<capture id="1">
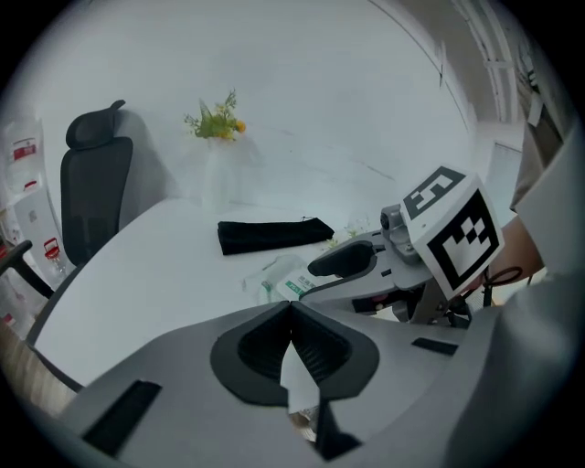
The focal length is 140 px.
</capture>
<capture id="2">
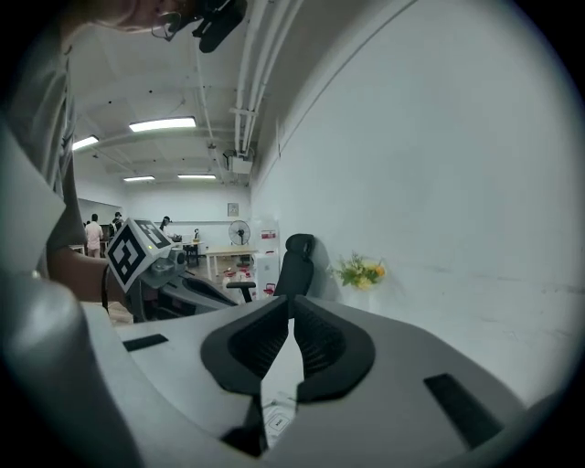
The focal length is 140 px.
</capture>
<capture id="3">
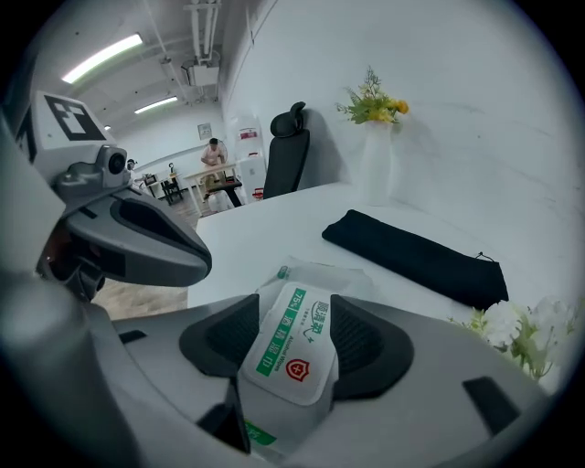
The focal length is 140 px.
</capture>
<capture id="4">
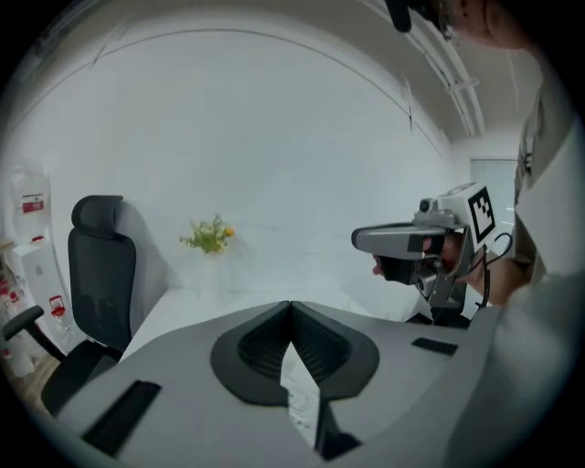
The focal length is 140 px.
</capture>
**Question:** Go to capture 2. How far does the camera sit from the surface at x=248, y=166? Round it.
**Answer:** 337 cm

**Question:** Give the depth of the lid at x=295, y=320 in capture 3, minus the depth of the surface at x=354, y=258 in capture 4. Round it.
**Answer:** -65 cm

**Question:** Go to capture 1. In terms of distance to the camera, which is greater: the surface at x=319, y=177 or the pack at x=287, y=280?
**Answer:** the surface at x=319, y=177

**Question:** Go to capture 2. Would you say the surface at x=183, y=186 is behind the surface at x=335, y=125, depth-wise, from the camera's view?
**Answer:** yes

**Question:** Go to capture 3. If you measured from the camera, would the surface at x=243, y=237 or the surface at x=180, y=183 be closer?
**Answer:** the surface at x=243, y=237

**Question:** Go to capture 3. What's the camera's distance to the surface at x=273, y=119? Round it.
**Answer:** 72 cm

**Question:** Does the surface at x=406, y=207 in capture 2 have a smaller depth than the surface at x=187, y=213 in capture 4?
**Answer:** yes

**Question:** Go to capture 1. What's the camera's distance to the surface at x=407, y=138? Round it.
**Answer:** 57 cm

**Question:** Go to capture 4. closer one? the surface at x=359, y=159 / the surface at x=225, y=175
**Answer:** the surface at x=225, y=175

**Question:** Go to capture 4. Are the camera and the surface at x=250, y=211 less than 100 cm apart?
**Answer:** yes

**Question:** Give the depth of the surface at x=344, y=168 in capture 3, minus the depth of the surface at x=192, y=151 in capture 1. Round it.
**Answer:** 17 cm

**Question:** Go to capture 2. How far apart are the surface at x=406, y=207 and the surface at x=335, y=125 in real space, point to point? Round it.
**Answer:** 60 cm

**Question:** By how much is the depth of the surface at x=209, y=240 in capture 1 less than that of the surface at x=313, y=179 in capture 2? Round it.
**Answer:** 62 cm

